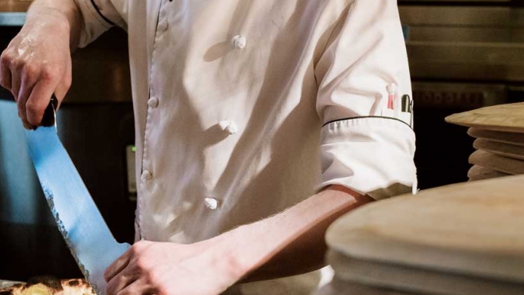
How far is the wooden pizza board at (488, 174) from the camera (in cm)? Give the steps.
Edges: (467, 176), (506, 173)
True span: about 5.2 cm
Span in pixels = sqrt((506 - 467)^2 + (176 - 173)^2) = 39 px
Focal length: about 850 px
Distance = focal length * true span / span in pixels = 850 * 5.2 / 39 = 113.3 cm
